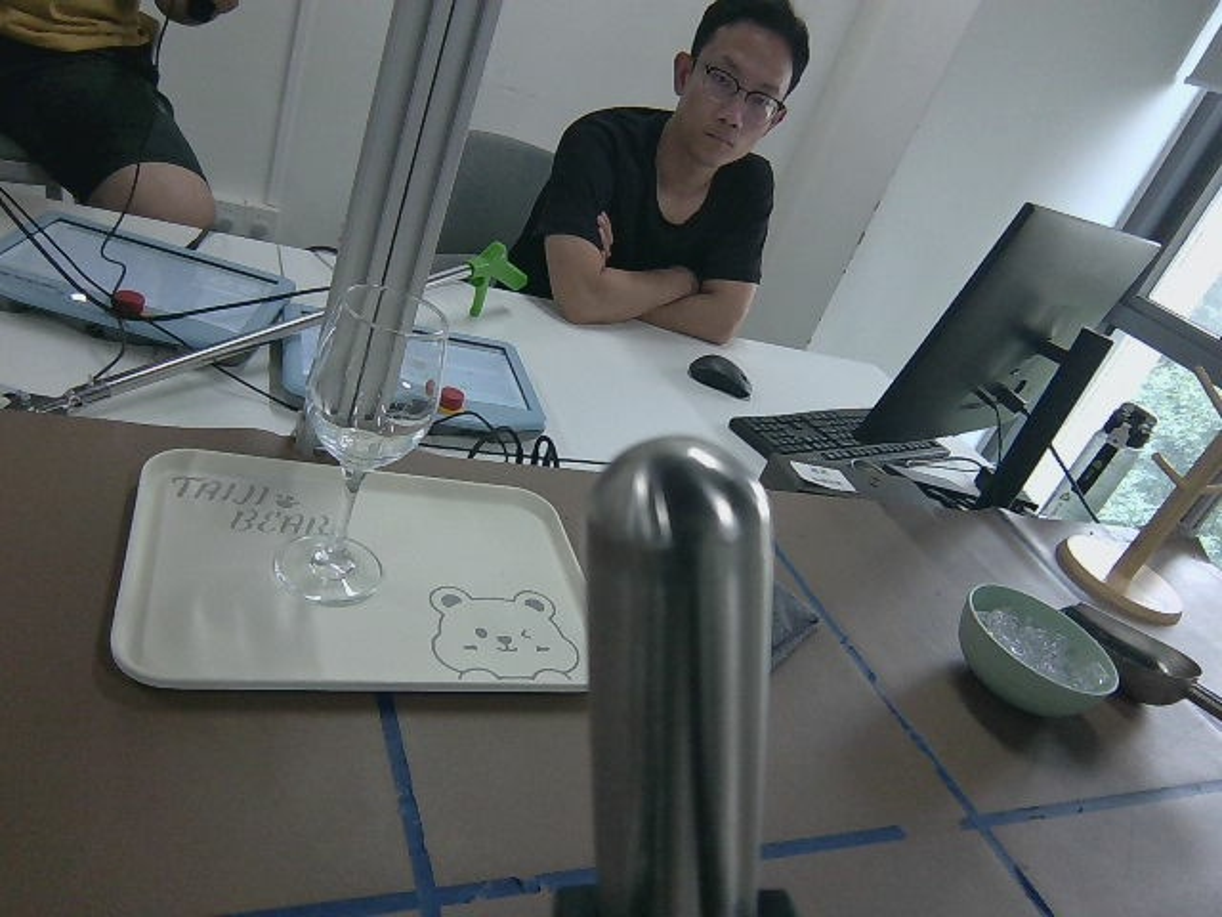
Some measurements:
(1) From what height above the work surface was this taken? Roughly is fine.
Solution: approximately 398 millimetres
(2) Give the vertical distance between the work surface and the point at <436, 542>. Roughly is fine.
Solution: approximately 0 millimetres
